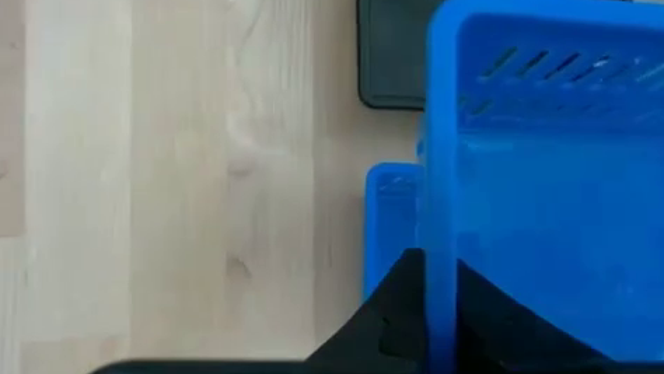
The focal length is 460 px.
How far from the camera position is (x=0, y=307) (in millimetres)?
229

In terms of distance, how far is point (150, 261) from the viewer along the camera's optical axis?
0.791ft

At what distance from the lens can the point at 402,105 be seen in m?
0.24

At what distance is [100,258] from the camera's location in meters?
0.24

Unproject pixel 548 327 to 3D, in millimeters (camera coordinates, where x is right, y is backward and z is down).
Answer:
(32, -64, 21)

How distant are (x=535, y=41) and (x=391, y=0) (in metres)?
0.19

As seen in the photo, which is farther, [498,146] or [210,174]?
[210,174]

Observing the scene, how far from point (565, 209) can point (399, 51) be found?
0.503 ft

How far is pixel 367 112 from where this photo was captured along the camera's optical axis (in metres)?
0.26

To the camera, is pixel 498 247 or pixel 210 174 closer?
pixel 498 247

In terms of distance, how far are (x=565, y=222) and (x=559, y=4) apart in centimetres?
8.3

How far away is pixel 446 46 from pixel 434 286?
0.04 meters

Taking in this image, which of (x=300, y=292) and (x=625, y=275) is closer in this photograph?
(x=625, y=275)

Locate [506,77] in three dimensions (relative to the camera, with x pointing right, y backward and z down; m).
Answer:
(0.044, -0.110, -0.028)

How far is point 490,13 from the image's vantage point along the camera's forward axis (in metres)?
0.08

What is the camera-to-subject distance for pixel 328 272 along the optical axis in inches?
10.10

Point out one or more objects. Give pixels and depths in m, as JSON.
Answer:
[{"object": "desk", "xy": [182, 144], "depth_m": 0.246}]

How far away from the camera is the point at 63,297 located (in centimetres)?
23.4
